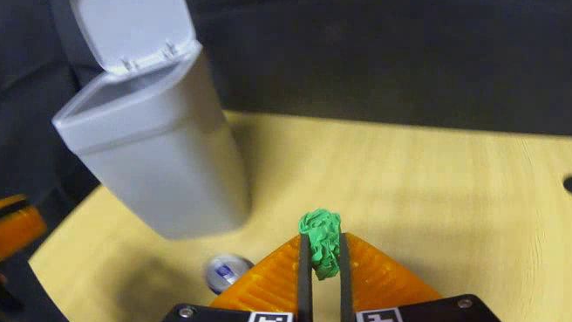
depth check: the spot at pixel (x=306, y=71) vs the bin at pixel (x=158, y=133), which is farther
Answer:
spot at pixel (x=306, y=71)
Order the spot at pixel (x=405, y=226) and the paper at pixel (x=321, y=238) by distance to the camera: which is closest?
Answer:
paper at pixel (x=321, y=238)
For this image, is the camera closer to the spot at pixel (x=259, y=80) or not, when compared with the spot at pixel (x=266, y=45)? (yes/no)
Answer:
no
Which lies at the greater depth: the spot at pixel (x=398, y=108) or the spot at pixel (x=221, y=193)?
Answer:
spot at pixel (x=398, y=108)
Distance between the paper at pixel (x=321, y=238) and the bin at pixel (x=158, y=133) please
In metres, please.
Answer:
0.242
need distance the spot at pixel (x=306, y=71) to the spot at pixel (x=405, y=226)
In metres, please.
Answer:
0.348
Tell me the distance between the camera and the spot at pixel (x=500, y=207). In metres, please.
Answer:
0.334
